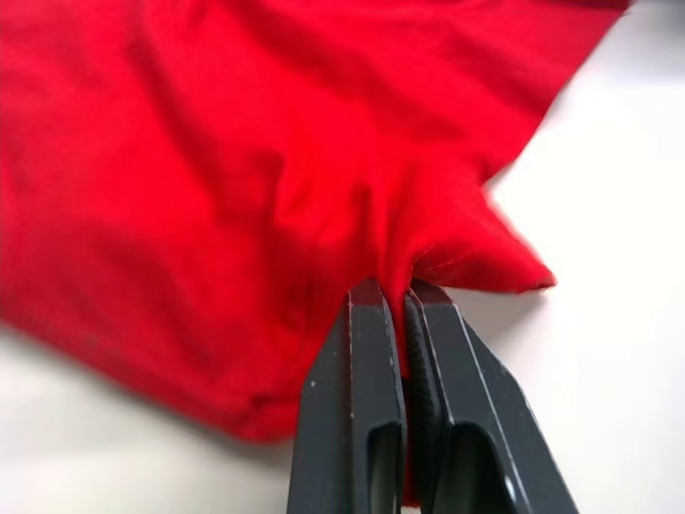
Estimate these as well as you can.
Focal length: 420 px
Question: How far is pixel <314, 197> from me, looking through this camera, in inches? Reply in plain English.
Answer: In camera coordinates, pixel <314, 197> has a depth of 5.3 inches.

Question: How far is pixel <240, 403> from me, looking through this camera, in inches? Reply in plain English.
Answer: In camera coordinates, pixel <240, 403> has a depth of 4.3 inches.

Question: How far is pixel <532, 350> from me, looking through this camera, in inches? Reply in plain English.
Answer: In camera coordinates, pixel <532, 350> has a depth of 5.0 inches.

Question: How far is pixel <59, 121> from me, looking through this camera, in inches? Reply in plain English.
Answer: In camera coordinates, pixel <59, 121> has a depth of 6.7 inches.

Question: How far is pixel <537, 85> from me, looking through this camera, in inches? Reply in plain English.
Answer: In camera coordinates, pixel <537, 85> has a depth of 7.0 inches.

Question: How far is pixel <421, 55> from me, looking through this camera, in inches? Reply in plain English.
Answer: In camera coordinates, pixel <421, 55> has a depth of 7.1 inches.

